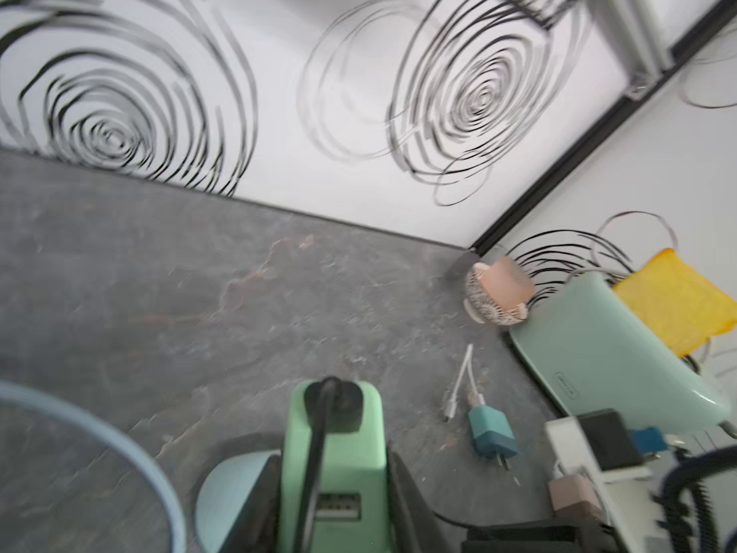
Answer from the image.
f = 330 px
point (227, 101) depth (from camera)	36.7 cm
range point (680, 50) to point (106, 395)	90.2 cm
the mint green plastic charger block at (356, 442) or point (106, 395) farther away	point (106, 395)
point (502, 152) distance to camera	65.0 cm
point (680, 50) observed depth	61.5 cm
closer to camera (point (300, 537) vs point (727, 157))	point (300, 537)
